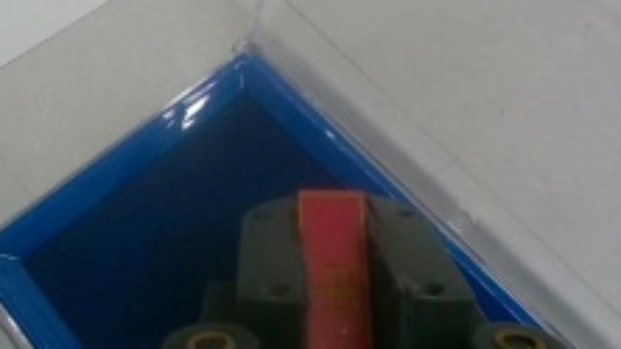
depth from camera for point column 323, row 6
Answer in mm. About 181 millimetres.
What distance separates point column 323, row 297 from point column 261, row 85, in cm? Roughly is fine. About 7 centimetres.
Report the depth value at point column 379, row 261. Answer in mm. About 88 millimetres.
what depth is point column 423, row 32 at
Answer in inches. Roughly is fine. About 7 inches.
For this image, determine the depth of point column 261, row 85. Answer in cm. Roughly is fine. About 15 centimetres.
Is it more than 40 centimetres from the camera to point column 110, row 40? No.
